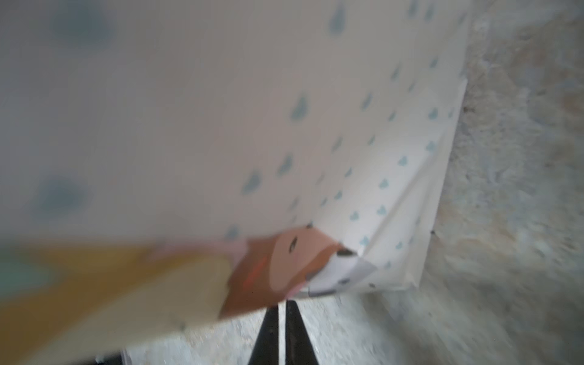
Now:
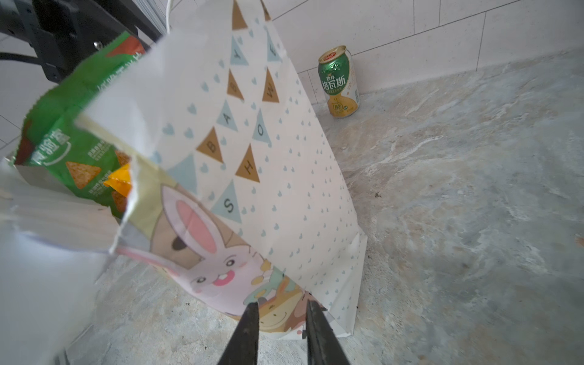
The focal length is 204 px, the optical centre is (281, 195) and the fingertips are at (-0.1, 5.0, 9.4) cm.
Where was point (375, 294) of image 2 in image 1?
[483, 184]
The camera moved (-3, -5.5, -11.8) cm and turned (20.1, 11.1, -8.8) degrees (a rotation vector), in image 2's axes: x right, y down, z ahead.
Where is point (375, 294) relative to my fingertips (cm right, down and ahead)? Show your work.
Match in image 1: (483, 184)
Lens distortion: small
With the camera's turn undone = (483, 184) rotated by (-20.1, -11.1, 8.8) degrees = (421, 280)
Shift in x = 421 - 375 = 46 px
Pixels from centre = 421 - 281 = 140 px
Depth = (focal length * move right - pixels from centre * move ahead) / shift = (204 * (-3) - 140 * (-11.8)) / 46 = (-612 - (-1652)) / 46 = 1040 / 46 = 22.6 cm
Right of the camera ~ 10.5 cm
Down from the camera ~ 10.2 cm
Offset = (right, down, depth) - fingertips = (10.5, 10.2, 22.6) - (-0.1, 5.0, 9.4) = (10.6, 5.2, 13.2) cm
Between the fingers? no
